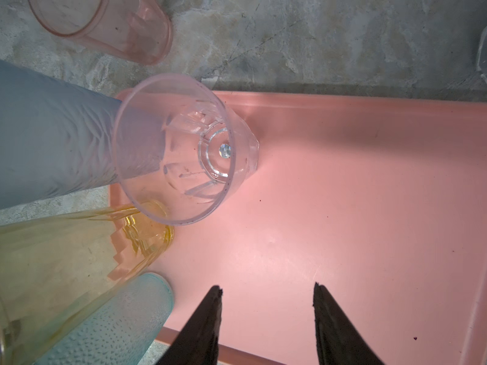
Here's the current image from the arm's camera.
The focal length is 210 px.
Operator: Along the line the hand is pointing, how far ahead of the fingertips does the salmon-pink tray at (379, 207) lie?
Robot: about 9.1 cm
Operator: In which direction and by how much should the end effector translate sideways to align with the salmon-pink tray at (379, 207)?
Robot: 10.2 cm right
